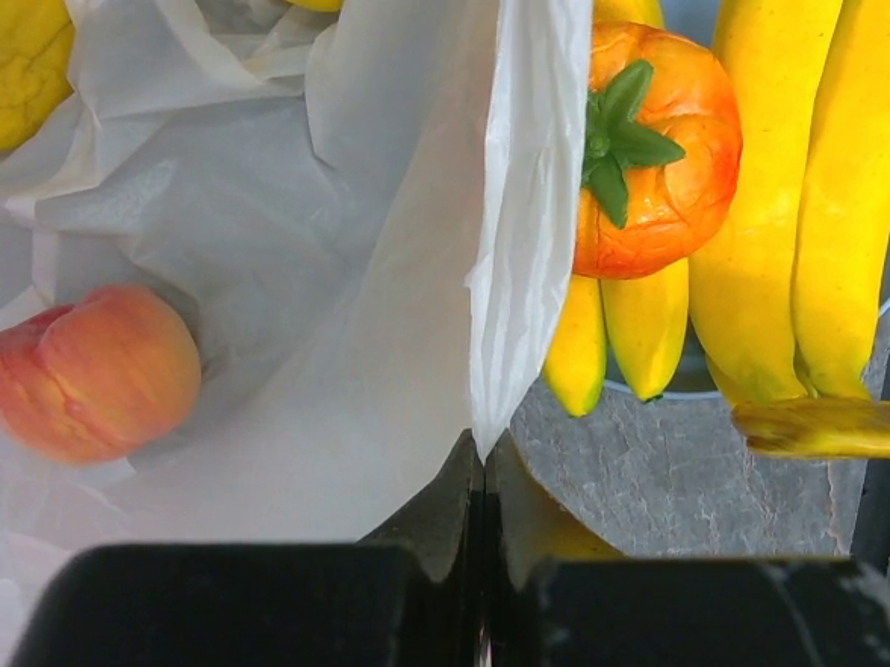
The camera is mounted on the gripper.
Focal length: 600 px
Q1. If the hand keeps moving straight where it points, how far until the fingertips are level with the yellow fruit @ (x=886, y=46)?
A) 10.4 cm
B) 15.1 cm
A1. A) 10.4 cm

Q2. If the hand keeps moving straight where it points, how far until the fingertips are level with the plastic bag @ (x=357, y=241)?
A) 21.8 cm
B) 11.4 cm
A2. B) 11.4 cm

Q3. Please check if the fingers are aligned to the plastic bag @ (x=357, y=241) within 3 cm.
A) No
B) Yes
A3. A) No

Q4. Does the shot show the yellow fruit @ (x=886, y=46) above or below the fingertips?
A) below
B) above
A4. B) above

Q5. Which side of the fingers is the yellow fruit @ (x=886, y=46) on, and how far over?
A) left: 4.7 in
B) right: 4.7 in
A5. B) right: 4.7 in

